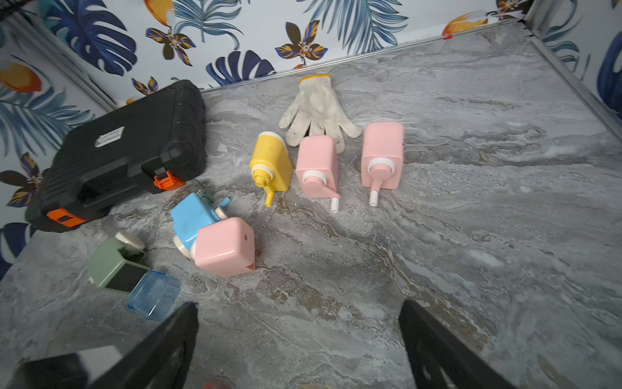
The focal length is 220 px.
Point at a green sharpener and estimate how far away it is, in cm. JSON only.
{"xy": [117, 265], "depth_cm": 33.6}
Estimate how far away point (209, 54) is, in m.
0.622
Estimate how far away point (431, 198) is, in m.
0.328
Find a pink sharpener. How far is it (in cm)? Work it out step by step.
Position in the image: (383, 138)
Opposite edges: (361, 163), (402, 164)
Size in pixels = √((402 - 361)² + (164 - 163)²) = 41 px
Physical size ≈ 5.5 cm
Distance = focal length × physical size / size in pixels = 220 × 5.5 / 41 = 29.5 cm
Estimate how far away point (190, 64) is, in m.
0.641
